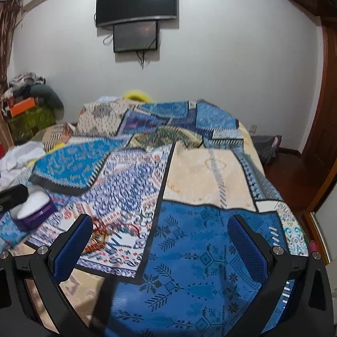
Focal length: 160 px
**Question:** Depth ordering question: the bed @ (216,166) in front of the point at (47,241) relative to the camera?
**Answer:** No

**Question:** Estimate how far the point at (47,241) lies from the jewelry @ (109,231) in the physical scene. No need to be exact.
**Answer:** About 92 mm

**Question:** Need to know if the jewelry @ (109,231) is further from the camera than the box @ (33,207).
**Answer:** No

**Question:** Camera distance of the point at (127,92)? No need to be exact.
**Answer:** About 1408 mm

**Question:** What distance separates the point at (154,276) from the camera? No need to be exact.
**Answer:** About 126 mm

